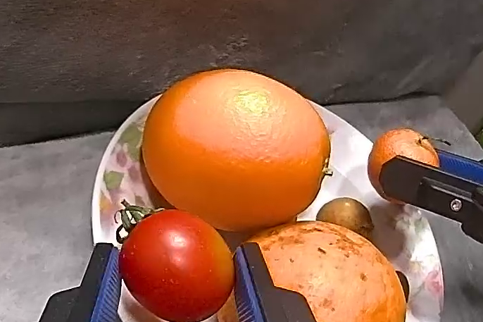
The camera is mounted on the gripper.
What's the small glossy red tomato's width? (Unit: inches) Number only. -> 1.3
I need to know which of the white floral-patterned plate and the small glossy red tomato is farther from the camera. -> white floral-patterned plate
